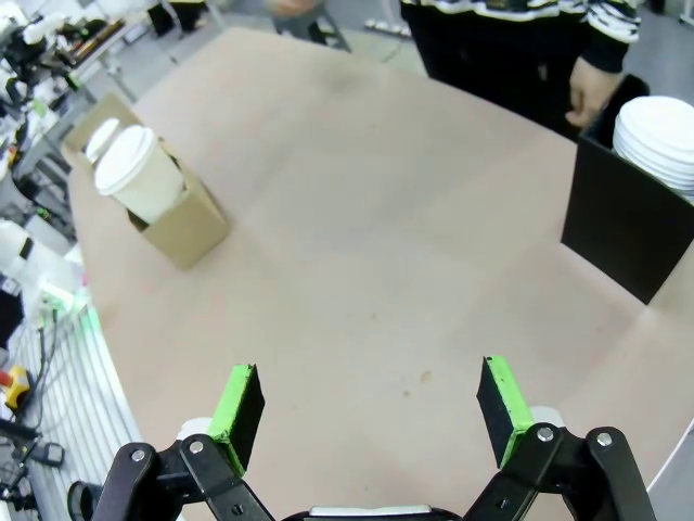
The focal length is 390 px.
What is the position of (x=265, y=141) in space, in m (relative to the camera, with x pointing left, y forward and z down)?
(0.125, 0.572, -0.194)

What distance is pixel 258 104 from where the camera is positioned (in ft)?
2.084

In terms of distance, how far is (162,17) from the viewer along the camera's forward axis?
3827 millimetres

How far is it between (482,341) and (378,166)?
0.812 feet

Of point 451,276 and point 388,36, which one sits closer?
point 451,276

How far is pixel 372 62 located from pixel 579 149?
0.452m

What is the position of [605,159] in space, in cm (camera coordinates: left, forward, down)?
(-17.8, 22.4, -7.6)

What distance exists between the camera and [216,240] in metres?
0.491

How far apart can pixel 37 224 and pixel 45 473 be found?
1864mm

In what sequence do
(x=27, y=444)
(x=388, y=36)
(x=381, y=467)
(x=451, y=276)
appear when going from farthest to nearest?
(x=388, y=36)
(x=27, y=444)
(x=451, y=276)
(x=381, y=467)

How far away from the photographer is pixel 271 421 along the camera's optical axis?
0.358 metres

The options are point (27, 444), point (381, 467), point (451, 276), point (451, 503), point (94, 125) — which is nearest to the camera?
point (451, 503)

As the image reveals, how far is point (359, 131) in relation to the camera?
51.3 centimetres

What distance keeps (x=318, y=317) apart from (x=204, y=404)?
0.518 ft

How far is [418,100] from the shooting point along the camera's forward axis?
0.510 meters

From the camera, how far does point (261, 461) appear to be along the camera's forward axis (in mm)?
341

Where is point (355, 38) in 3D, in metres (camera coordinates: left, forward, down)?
(-0.056, 2.415, -1.595)

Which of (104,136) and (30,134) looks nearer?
(104,136)

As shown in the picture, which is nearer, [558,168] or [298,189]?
[558,168]

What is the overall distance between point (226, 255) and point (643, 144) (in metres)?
0.458

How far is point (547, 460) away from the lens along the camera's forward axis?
3.10 inches

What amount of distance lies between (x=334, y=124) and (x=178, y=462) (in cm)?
51.8

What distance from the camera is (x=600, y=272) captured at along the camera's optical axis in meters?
0.320
